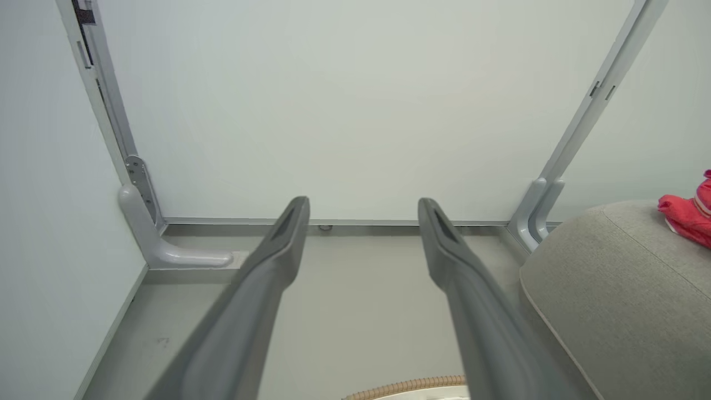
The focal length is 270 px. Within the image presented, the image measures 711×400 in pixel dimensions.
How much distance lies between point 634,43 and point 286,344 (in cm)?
97.1

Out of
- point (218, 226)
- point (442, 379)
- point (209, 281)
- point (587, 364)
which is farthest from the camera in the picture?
point (218, 226)

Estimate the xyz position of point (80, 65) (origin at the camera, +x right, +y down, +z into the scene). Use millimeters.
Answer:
(-351, -157, 319)

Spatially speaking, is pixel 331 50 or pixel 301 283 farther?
pixel 301 283

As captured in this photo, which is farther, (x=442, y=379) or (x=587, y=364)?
(x=587, y=364)

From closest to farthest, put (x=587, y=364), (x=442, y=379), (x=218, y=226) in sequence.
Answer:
(x=442, y=379)
(x=587, y=364)
(x=218, y=226)

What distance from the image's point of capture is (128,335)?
473mm

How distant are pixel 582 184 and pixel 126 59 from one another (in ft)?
3.669

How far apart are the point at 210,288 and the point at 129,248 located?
0.188m

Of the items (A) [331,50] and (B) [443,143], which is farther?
(B) [443,143]

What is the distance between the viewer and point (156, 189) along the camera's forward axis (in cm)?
56.6

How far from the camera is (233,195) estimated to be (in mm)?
609

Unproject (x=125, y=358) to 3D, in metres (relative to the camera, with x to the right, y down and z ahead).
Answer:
(-0.403, 0.295, 0.442)

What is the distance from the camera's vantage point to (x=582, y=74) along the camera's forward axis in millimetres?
577

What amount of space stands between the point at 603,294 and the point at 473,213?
380mm

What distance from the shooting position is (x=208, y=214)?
628 millimetres

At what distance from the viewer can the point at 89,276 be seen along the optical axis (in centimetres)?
35.5

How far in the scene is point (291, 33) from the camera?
44.5 centimetres

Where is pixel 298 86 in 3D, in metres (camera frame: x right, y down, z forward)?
(-0.108, -0.192, 0.497)

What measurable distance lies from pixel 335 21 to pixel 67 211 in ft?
1.532

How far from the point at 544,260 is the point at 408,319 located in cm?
30.1

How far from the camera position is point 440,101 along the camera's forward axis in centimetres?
56.1

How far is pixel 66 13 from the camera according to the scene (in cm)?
28.9
